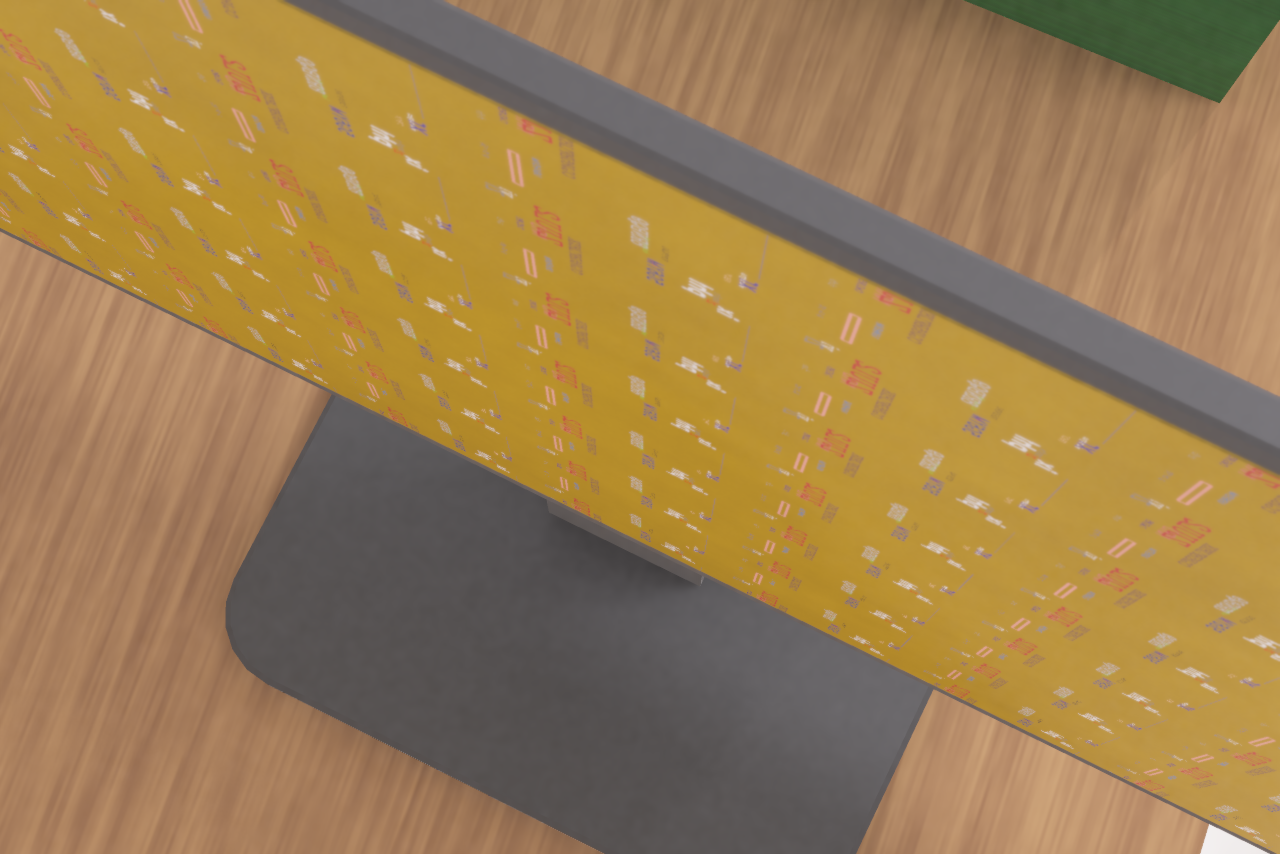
Q: Would you say the surface at x=1095, y=396 lies more than 80cm from where the camera is? Write 1 for yes and 0 for no.
A: 0
Q: How far do you reckon the surface at x=511, y=352 is from the surface at x=455, y=728, in cm?
A: 29.6
Q: is the surface at x=511, y=352 closer than 30cm to the camera
Write 1 for yes and 0 for no.
A: 0
